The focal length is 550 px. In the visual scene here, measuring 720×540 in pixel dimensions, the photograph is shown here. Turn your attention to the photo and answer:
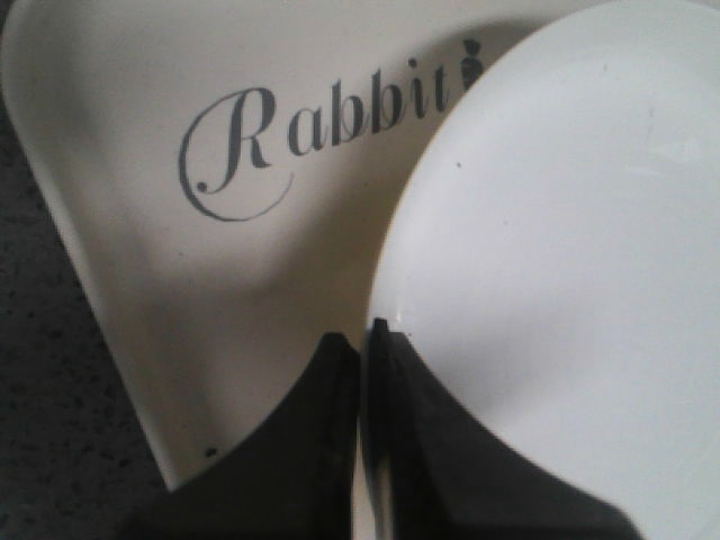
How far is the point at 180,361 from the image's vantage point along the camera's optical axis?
134 millimetres

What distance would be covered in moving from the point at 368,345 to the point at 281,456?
55 millimetres

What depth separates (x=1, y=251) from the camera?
12.3cm

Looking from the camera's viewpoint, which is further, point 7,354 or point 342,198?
point 342,198

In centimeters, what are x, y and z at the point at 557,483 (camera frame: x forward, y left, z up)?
(6.6, -2.3, -2.8)

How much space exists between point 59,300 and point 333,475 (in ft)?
0.281

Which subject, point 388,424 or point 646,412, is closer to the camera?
point 388,424

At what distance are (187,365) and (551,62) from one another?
12.7 centimetres

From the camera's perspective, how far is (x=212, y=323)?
0.138 meters

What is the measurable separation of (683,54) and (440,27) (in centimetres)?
7.4

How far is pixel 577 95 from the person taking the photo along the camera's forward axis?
0.162m

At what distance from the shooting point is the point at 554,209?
16.3 cm

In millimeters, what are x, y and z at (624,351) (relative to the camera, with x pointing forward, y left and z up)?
(176, -83, -34)

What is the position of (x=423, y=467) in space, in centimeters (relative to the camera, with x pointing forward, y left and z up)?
(6.9, -0.8, -2.8)

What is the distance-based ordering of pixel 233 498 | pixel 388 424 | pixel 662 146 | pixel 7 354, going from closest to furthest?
pixel 233 498, pixel 388 424, pixel 7 354, pixel 662 146

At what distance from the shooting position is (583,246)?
168mm

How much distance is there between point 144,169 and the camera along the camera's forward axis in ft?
0.441

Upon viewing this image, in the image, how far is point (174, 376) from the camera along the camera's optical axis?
13.3 centimetres

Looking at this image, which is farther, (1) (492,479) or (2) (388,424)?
(2) (388,424)

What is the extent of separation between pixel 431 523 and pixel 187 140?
4.25 inches

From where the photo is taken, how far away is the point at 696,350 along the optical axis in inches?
7.23

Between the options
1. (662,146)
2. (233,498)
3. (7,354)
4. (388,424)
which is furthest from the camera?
(662,146)

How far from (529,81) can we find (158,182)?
0.103 metres
